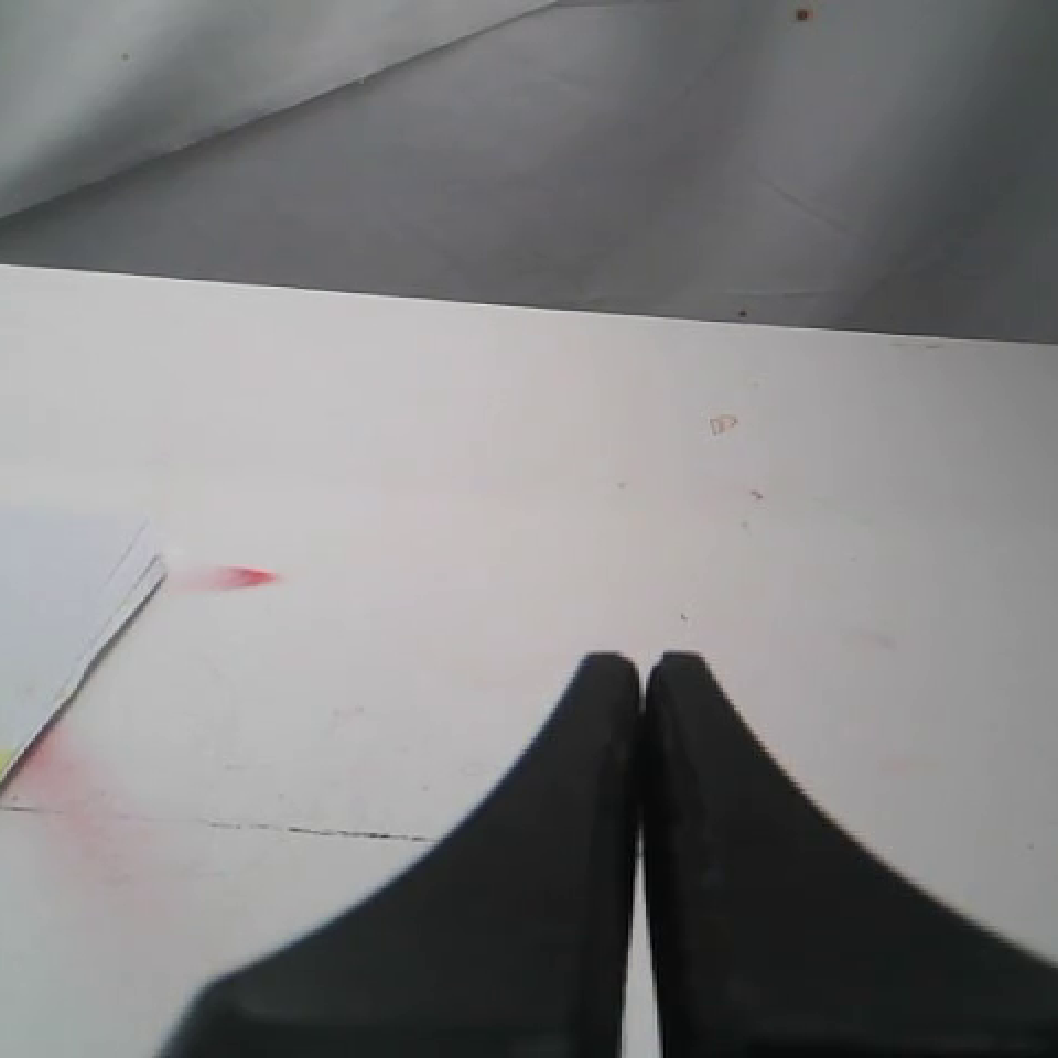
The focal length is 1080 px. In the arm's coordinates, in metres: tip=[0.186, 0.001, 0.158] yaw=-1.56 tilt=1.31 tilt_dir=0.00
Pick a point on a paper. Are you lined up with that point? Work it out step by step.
Paper: at (27, 589)
Where the gripper would land if lowered straight down: below the picture
Offset right in the picture ≈ -0.212 m
Offset up in the picture ≈ 0.236 m
Picture right, in the arm's axes = (cos(yaw), sin(yaw)) = (cos(-1.56), sin(-1.56)) = (0.011, -1.000)
Picture up, in the arm's axes = (-sin(yaw), cos(yaw)) = (1.000, 0.011)
Move = offset right × picture right + offset up × picture up = -0.212 × (0.011, -1.000) + 0.236 × (1.000, 0.011) = (0.234, 0.215) m
Goal = tip + move = (0.186, 0.001) + (0.234, 0.215) = (0.420, 0.216) m
Distance to move = √(0.234² + 0.215²) = 0.318 m
Lined up (within 0.02 m)? 0.318 ≥ 0.02, so no
